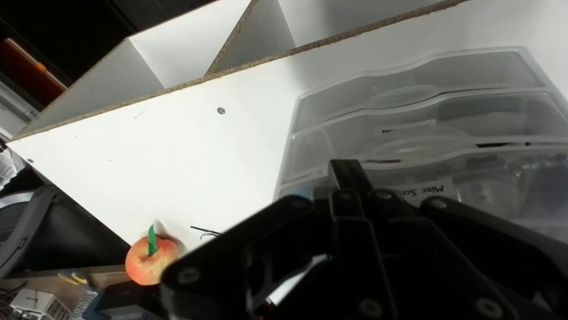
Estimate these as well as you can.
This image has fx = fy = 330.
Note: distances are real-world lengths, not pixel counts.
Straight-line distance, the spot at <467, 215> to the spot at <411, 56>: 7.0 inches.
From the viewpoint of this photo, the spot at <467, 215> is 4.4 inches away.
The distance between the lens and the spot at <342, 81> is 10.8 inches.
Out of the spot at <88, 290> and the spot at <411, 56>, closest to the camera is the spot at <411, 56>.
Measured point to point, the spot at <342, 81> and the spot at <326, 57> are 0.9 inches apart.
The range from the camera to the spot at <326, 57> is 10.5 inches.
